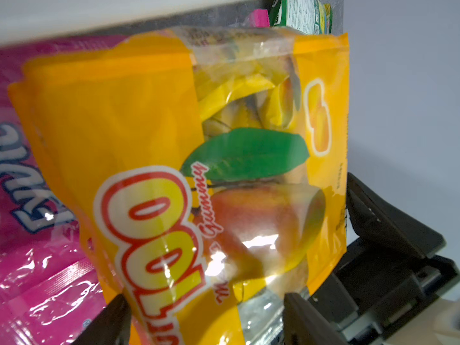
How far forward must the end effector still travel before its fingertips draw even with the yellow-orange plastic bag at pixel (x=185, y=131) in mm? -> 7mm.
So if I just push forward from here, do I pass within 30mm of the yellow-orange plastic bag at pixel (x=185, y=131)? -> No.
